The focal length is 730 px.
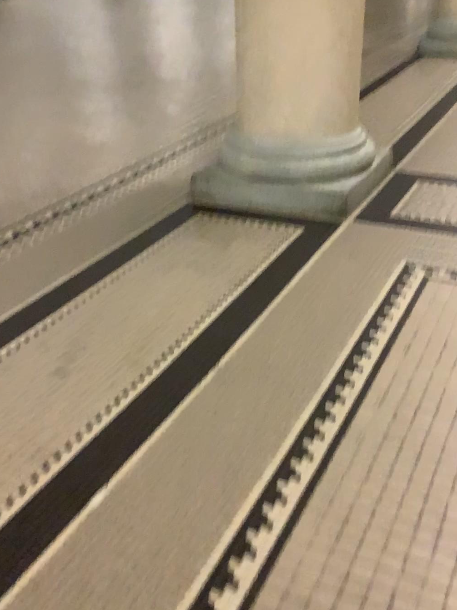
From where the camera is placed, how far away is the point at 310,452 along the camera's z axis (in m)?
1.66

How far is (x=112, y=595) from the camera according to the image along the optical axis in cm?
131

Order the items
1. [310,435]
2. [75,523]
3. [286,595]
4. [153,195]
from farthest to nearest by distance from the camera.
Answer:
[153,195] → [310,435] → [75,523] → [286,595]

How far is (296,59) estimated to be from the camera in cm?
286

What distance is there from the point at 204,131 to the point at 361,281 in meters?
2.10

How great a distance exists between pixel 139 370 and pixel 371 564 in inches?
34.3

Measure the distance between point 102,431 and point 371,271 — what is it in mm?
1196

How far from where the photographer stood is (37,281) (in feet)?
8.22

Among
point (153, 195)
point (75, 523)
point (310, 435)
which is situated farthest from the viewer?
point (153, 195)

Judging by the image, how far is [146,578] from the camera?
134cm

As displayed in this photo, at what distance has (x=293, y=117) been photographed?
2984 mm

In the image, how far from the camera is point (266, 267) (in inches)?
101

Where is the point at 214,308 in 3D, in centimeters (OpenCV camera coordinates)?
(-4, 1, 231)

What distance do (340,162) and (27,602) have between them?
2239 millimetres

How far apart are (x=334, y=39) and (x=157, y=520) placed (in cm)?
211

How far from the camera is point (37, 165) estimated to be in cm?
380

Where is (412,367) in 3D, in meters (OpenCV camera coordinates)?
(0.50, 0.17, 1.97)

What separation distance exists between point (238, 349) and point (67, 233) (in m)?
1.13

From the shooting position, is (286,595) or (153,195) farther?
(153,195)

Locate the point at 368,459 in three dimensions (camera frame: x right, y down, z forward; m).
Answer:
(0.31, 0.35, 1.63)

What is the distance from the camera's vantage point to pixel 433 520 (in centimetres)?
145

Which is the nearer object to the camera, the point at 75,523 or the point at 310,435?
the point at 75,523
